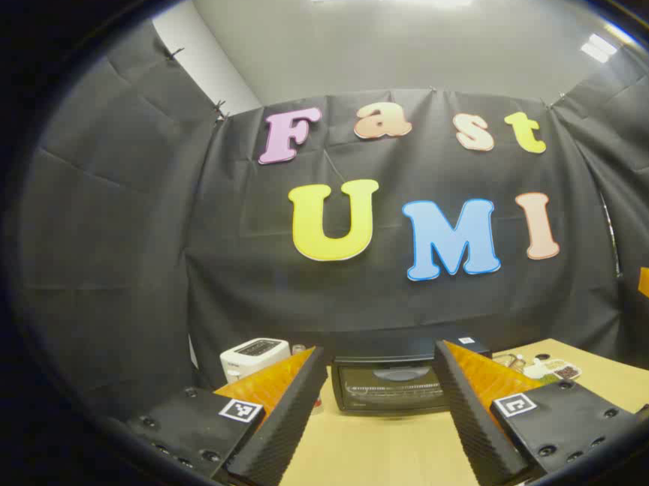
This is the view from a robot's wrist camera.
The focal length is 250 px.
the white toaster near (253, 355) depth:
568 mm
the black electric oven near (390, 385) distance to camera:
440 mm
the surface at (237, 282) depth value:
937 mm
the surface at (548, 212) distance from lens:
701 mm
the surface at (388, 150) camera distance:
933 mm
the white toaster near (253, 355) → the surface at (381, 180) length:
839 mm
